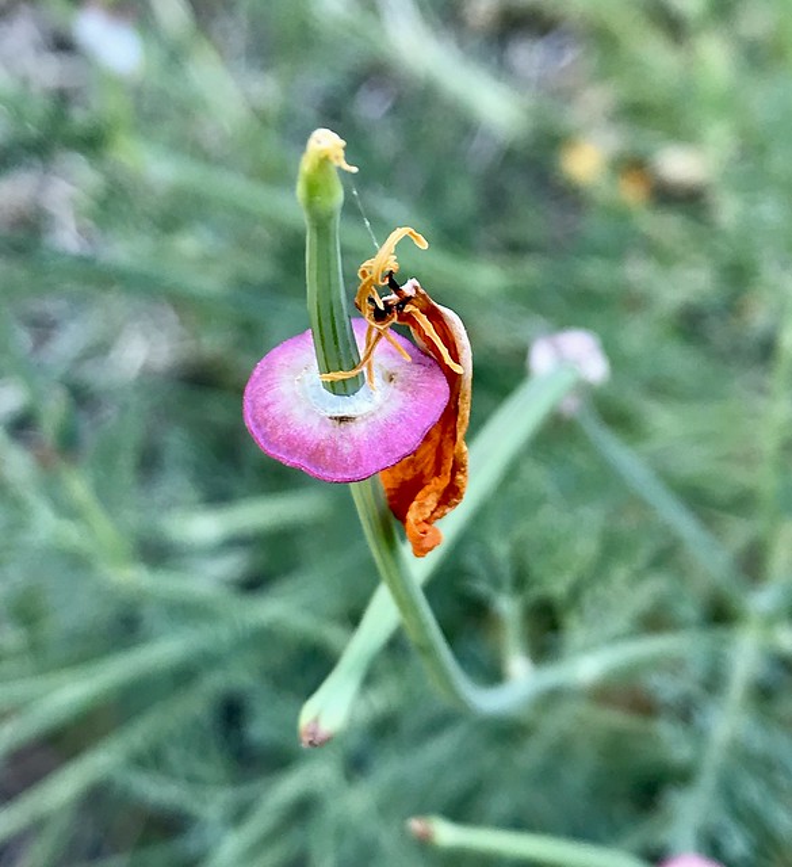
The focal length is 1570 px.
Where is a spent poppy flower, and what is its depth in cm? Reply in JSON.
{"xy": [394, 385], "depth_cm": 10.0}
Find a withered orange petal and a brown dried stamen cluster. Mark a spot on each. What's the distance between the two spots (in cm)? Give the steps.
Withered orange petal: at (442, 443), depth ≈ 10.5 cm
Brown dried stamen cluster: at (387, 306), depth ≈ 10.0 cm
Gap across the image ≈ 0.9 cm
Depth gap = 10.5 − 10.0 = 0.5 cm
Distance = √(gap across the image² + depth gap²) = √(0.9² + 0.5²) = 1.0 cm
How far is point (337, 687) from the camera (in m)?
0.12
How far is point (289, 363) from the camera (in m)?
0.10
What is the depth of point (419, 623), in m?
0.11
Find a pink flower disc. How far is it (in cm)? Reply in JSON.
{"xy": [341, 417], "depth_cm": 9.7}
